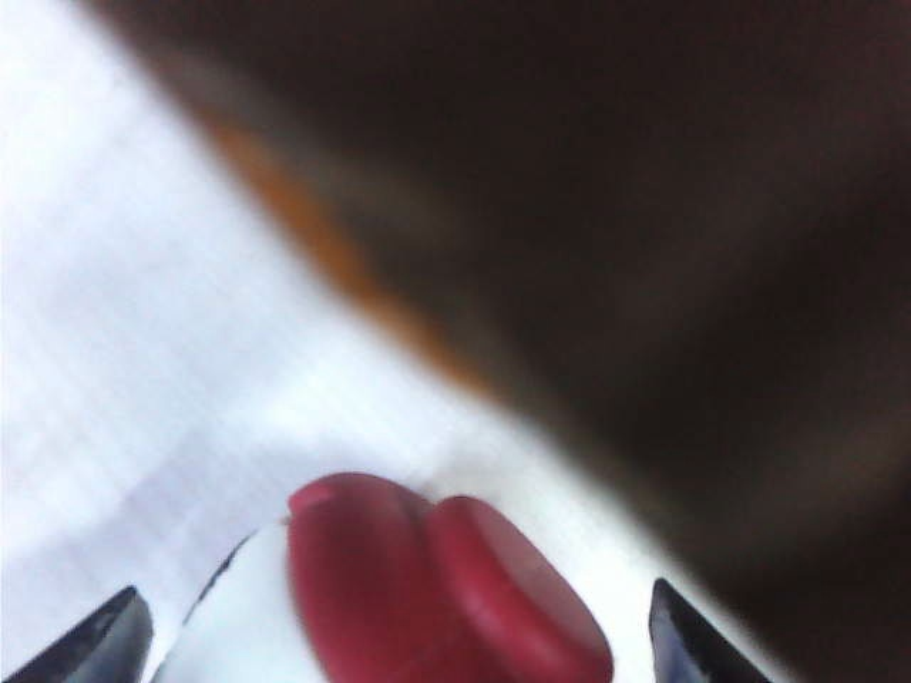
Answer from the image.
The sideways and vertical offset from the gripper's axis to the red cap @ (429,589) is 0.4 centimeters to the right and 0.4 centimeters up.
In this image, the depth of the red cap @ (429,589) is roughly 9.1 centimeters.
